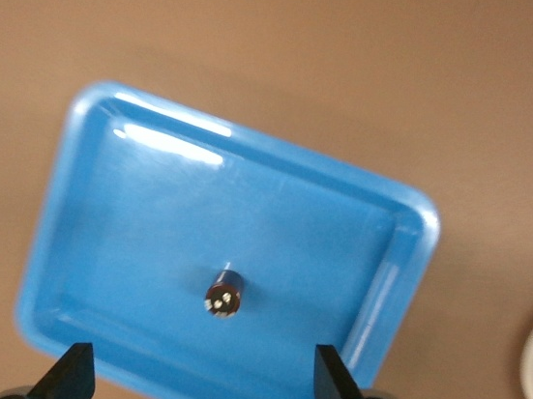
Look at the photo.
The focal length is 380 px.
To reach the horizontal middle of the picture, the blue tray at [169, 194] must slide right.
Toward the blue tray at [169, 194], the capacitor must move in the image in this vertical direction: up.
